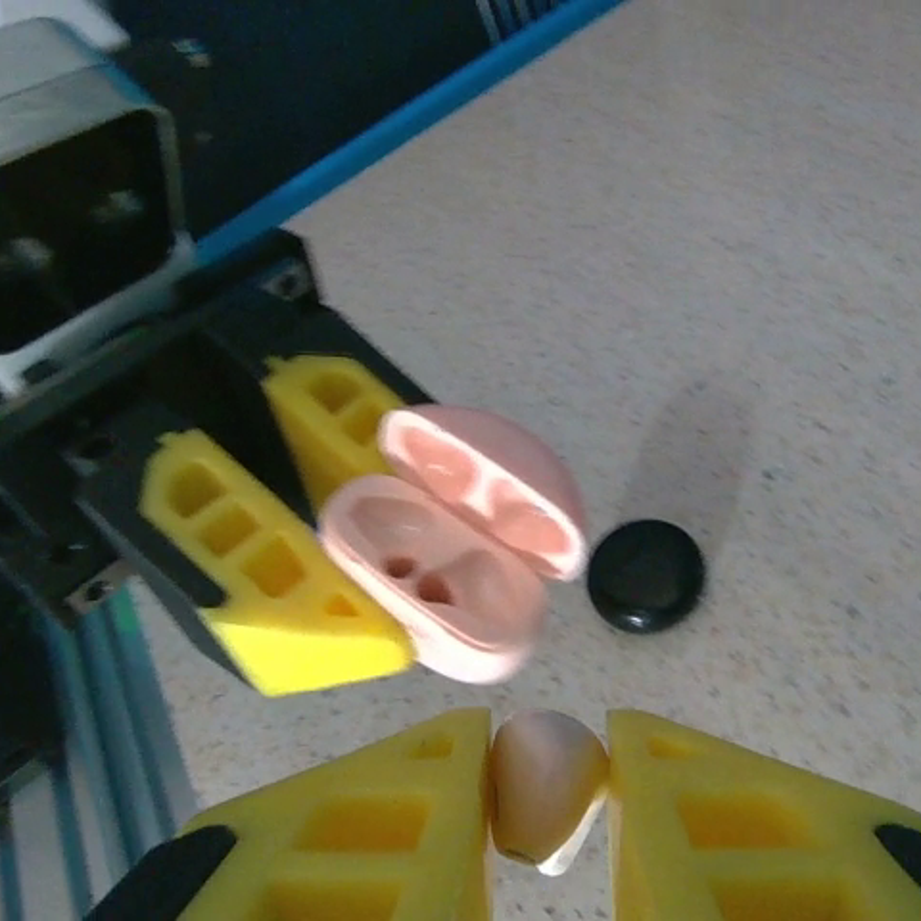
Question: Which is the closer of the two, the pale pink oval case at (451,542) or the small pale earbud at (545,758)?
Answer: the small pale earbud

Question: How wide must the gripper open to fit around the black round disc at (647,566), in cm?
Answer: 4.7cm

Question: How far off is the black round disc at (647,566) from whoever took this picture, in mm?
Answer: 300mm

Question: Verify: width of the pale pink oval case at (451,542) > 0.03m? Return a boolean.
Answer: true

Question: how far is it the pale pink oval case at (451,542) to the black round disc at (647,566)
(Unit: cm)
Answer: 16.8cm

